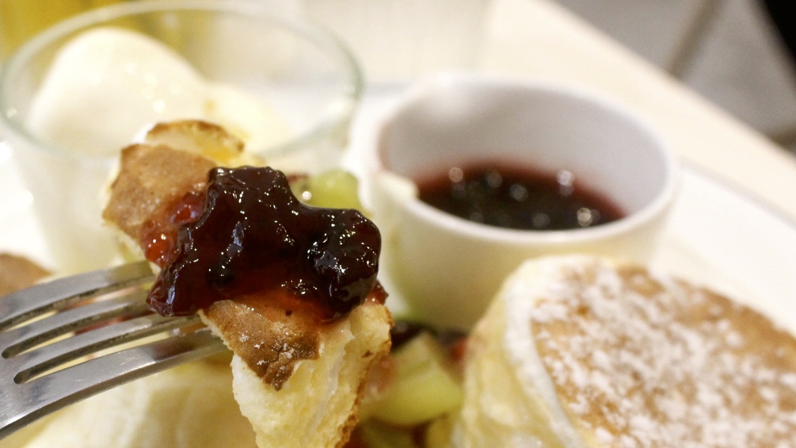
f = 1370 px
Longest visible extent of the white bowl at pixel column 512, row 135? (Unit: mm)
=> 64mm
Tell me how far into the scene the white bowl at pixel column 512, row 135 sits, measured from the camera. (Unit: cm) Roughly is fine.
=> 31cm
